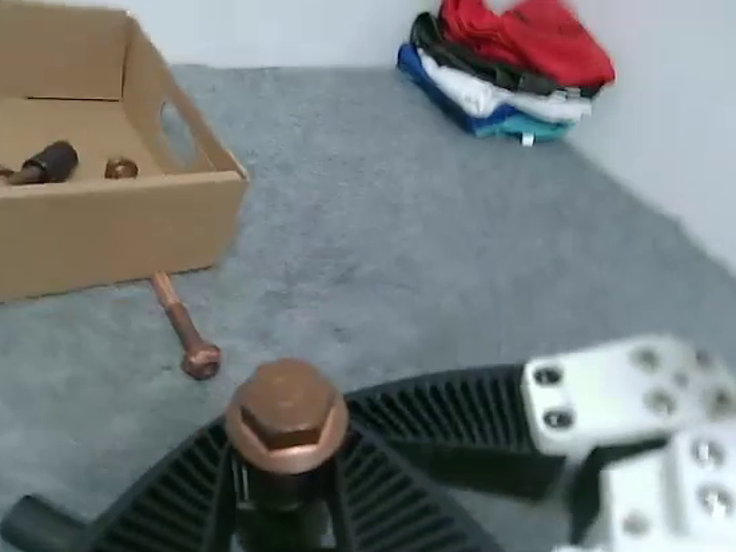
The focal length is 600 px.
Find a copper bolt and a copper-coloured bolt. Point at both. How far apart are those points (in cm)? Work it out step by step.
Copper bolt: at (202, 360), depth ~ 30.0 cm
Copper-coloured bolt: at (287, 415), depth ~ 10.9 cm
Difference across the image ~ 5.3 cm
Depth difference = 30.0 - 10.9 = 19.1 cm
Total distance = sqrt(difference across the image**2 + depth difference**2) = sqrt(5.3**2 + 19.1**2) = 19.8 cm
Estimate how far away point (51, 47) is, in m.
0.403
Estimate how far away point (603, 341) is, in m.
0.440
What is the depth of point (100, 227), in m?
0.299
